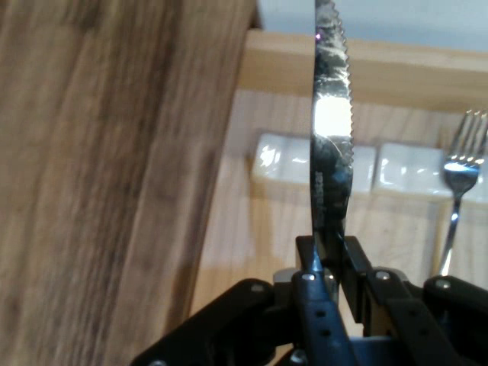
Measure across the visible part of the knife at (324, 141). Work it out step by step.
Real span: about 1.4 cm
Endpoints: (310, 141), (351, 141)
Span in pixels = 351 - 310 = 41 px
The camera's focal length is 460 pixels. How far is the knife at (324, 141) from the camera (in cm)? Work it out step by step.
Distance = focal length * real span / span in pixels = 460 * 1.4 / 41 = 15.7 cm
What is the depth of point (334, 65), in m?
0.152
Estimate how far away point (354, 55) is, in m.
0.350
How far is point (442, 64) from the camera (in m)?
0.340
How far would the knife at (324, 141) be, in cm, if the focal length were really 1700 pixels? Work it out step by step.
Distance = focal length * real span / span in pixels = 1700 * 1.4 / 41 = 58.0 cm
